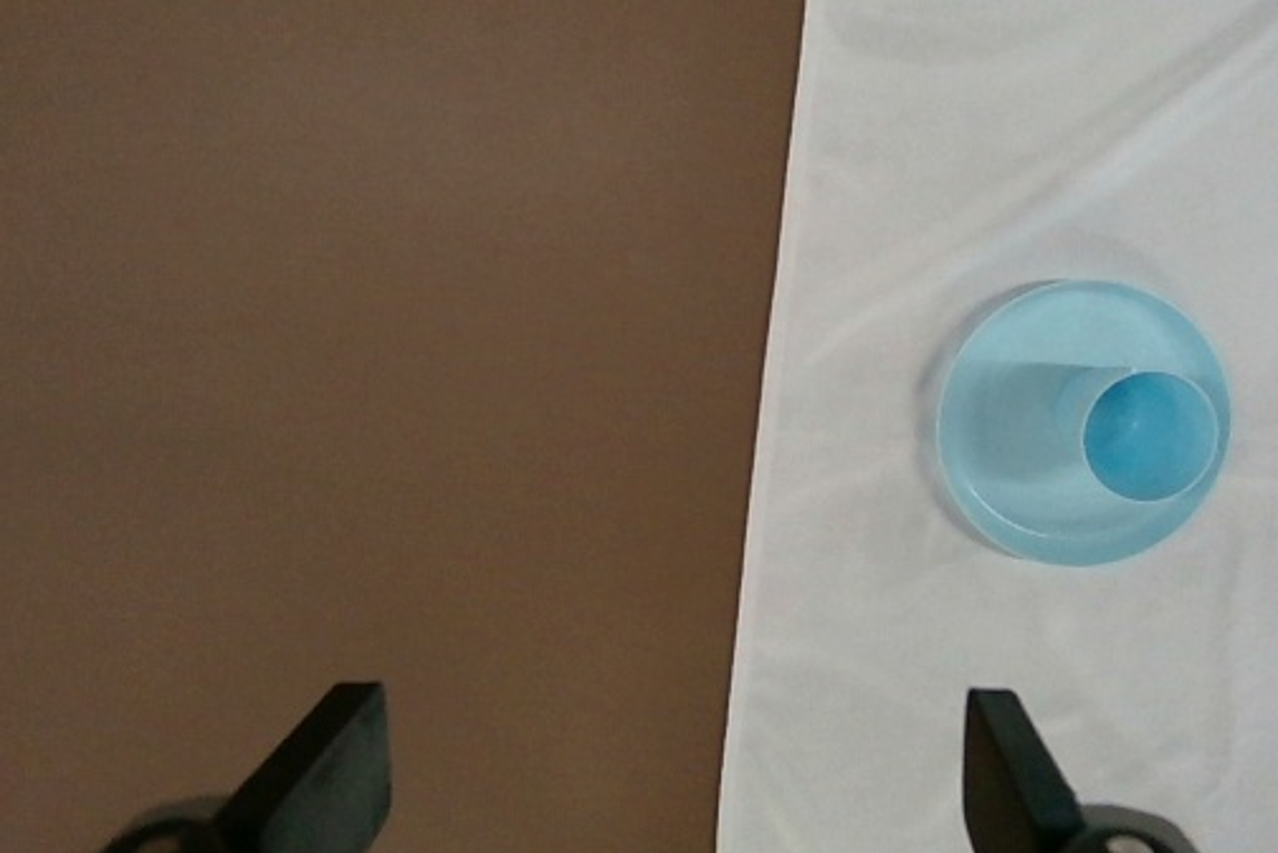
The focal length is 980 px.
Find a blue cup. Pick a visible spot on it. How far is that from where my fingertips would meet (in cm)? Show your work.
Where the fingertips would meet: at (675, 743), depth ~ 16.4 cm
Blue cup: at (1155, 434), depth ~ 58.7 cm
Forward = object depth - fingertip depth = 58.7 - 16.4 = 42.3 cm
Right of the fingertips ~ 26.2 cm
Down from the fingertips ~ -2.5 cm
Distance = sqrt(forward**2 + right**2 + down**2) = sqrt(42.3**2 + 26.2**2 + (-2.5)**2) = 49.8 cm
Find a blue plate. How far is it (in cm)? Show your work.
Location: (1013, 429)
Edge pixels: (1081, 282), (1081, 565)
Size in the image = 565 - 282 = 283 px
Real size ~ 18.5 cm
Depth = focal length * real size / size in the image = 980 * 18.5 / 283 = 64.1 cm
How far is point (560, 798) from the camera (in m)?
0.687
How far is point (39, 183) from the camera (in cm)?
63.6
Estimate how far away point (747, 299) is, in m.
0.631
